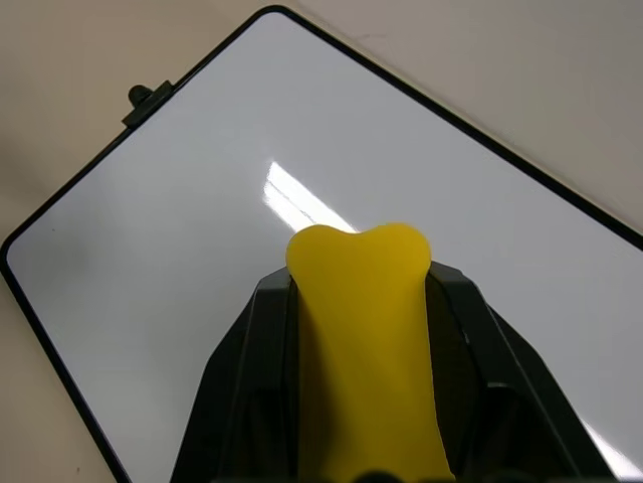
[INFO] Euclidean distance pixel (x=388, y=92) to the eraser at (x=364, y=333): 5.4 inches.
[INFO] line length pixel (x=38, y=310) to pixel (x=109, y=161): 3.2 inches.
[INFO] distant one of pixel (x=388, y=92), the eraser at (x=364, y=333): Pixel (x=388, y=92).
